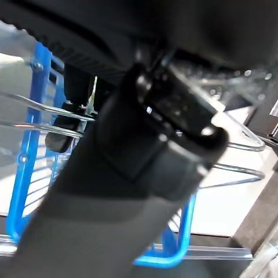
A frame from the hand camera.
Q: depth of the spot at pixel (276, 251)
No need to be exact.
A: ~0.83m.
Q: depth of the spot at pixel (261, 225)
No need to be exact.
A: ~0.82m.
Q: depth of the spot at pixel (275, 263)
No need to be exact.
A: ~0.84m.
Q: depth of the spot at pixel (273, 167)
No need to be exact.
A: ~0.84m.
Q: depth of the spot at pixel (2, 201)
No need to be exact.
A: ~0.54m.
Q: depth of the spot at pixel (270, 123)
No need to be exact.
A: ~0.59m.
